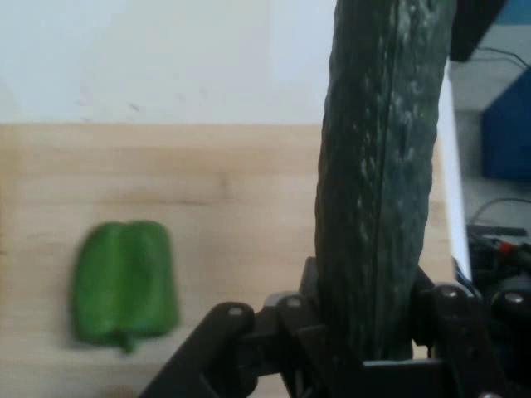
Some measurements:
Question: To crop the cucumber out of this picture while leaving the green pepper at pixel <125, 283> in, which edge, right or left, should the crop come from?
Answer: right

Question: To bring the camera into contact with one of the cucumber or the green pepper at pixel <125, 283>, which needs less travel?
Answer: the cucumber

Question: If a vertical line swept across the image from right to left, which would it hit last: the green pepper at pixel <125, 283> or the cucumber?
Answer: the green pepper

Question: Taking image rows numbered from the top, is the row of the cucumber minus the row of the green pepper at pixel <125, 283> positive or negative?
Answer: negative

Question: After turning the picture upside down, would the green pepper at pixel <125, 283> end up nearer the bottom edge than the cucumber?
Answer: no

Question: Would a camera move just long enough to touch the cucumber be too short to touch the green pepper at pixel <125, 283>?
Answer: yes

